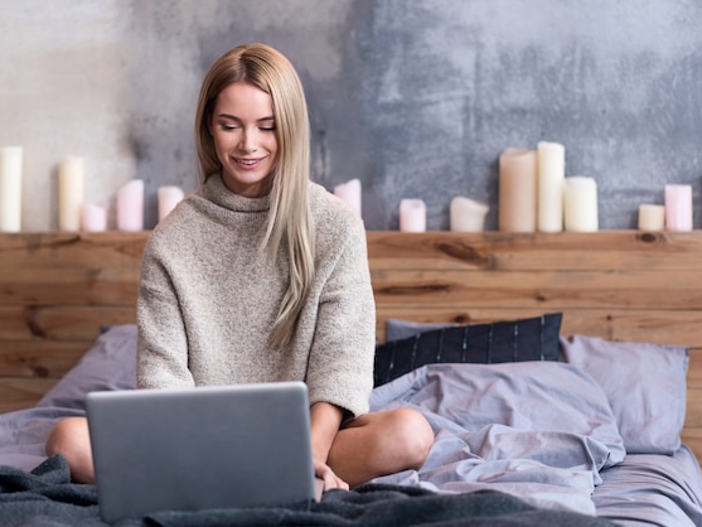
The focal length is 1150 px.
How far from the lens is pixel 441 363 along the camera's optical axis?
2.80 meters

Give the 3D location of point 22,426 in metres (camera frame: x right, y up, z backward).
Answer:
(-0.79, -0.39, -2.76)

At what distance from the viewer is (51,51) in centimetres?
346

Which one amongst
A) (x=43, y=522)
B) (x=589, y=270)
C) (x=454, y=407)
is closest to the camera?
(x=43, y=522)

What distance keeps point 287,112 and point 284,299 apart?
14.7 inches

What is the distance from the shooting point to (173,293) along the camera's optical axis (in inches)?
92.9

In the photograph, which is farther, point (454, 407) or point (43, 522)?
point (454, 407)

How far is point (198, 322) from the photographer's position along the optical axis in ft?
7.66

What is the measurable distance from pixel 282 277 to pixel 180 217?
265 mm

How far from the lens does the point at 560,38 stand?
3.18 meters

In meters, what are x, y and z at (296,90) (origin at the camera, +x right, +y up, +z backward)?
(-0.11, 0.35, -2.34)

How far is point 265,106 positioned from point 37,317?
141 cm

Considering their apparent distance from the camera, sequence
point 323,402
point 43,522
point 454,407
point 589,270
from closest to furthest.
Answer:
1. point 43,522
2. point 323,402
3. point 454,407
4. point 589,270

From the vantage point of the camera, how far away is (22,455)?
2.45m

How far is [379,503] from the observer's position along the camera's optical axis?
160 centimetres

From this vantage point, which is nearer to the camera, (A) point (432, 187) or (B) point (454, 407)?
(B) point (454, 407)

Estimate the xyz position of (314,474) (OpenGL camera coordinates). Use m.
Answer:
(-0.06, -0.32, -1.77)

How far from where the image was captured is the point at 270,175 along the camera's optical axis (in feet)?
7.79

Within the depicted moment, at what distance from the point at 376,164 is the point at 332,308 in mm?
1066

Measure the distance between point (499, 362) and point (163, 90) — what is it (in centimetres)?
132

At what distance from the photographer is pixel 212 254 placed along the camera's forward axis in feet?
7.84

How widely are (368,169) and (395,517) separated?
1816 millimetres
